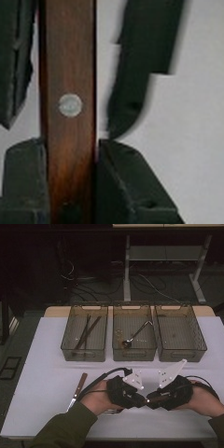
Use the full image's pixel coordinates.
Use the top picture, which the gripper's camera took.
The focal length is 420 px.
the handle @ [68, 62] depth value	3.4 in
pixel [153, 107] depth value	7.2 in
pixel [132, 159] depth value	3.3 in
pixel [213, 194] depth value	6.7 in
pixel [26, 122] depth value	6.6 in
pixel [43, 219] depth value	2.6 in
